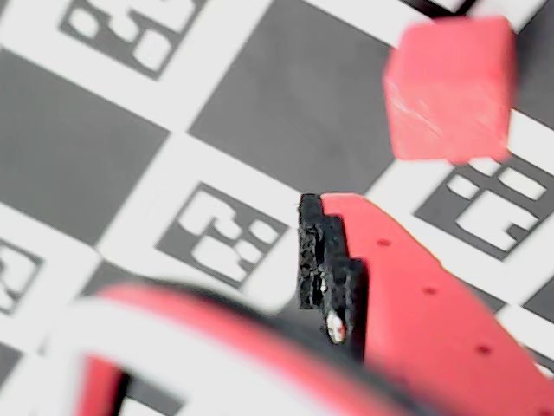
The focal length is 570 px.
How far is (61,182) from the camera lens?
0.743 ft

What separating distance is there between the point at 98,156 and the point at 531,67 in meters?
0.161

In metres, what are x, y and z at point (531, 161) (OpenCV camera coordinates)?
(0.082, -0.015, 0.195)

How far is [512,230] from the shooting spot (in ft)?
0.681

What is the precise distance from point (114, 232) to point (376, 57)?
12.8 cm

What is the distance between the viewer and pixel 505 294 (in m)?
0.221

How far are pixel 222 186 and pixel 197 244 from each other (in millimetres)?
30

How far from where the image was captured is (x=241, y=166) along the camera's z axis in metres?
0.210

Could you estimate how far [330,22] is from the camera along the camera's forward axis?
0.590 feet

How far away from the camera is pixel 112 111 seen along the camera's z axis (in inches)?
8.18

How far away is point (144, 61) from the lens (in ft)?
0.645

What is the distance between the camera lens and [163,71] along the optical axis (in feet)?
0.647

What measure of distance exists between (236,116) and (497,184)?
3.77 inches

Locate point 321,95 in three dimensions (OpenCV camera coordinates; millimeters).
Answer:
(8, -37, 192)

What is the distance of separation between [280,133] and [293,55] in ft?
0.095

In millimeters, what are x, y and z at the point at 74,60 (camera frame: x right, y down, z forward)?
(-80, -53, 200)

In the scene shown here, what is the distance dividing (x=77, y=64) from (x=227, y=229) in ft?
0.273

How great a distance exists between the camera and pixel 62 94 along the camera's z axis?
208mm
